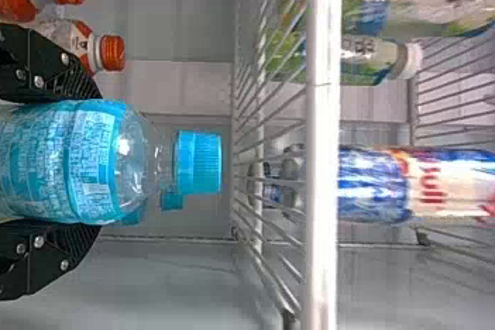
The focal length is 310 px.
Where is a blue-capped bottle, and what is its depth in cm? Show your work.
Location: (65, 162)
Endpoints: (85, 100), (85, 222)
Span in pixels = 222 - 100 = 122 px
Physical span ≈ 5.7 cm
Depth = focal length * physical span / span in pixels = 310 * 5.7 / 122 = 14.5 cm
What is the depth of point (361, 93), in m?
0.477
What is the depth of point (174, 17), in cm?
49.4
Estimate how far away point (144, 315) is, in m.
0.209
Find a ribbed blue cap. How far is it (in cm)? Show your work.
Location: (198, 165)
Endpoints: (198, 133), (198, 192)
Span in pixels = 192 - 133 = 59 px
Physical span ≈ 3.0 cm
Depth = focal length * physical span / span in pixels = 310 * 3.0 / 59 = 15.8 cm
